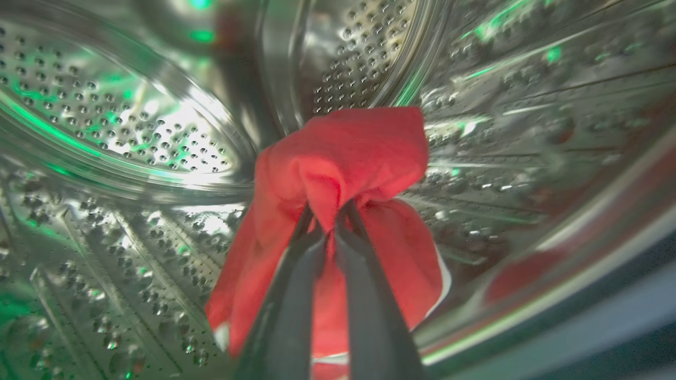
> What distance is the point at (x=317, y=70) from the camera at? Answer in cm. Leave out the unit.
34.0
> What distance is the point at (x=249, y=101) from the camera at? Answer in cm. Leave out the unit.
33.7
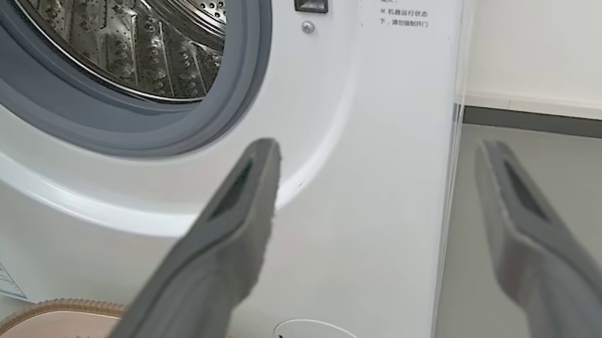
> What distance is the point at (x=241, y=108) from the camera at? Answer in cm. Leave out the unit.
40.4
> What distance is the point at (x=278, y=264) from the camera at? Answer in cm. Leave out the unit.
48.5
